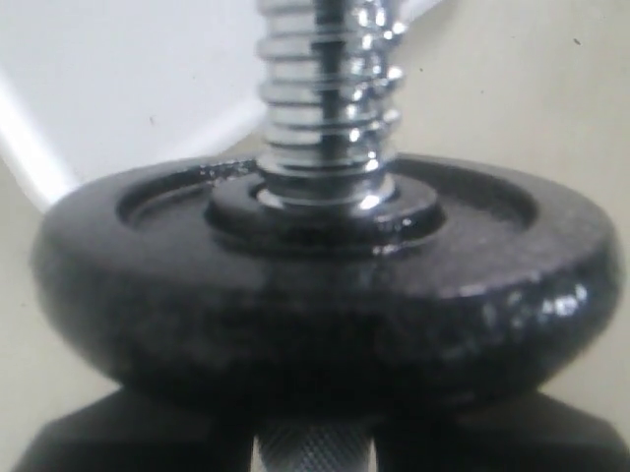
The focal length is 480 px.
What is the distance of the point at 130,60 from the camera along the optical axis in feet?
0.863

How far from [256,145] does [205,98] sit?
3.8cm

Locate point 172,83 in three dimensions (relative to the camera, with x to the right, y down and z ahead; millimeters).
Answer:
(-75, -70, 261)

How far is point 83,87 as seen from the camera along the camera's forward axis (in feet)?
0.850

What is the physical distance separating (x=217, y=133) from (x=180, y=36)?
6.1 centimetres

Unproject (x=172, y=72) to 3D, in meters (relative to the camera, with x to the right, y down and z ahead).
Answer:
(-0.076, -0.077, 0.263)

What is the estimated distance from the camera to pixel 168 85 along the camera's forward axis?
0.261 metres

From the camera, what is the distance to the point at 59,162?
0.835ft

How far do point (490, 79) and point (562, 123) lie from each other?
45mm

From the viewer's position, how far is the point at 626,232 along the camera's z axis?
0.811 feet

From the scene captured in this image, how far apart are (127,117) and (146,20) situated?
58 mm

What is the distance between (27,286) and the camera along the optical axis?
0.797 feet

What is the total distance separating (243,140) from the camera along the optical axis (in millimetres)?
253

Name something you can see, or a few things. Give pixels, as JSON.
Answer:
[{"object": "short chrome threaded dumbbell bar", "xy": [325, 109]}]

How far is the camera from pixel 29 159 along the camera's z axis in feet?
0.840
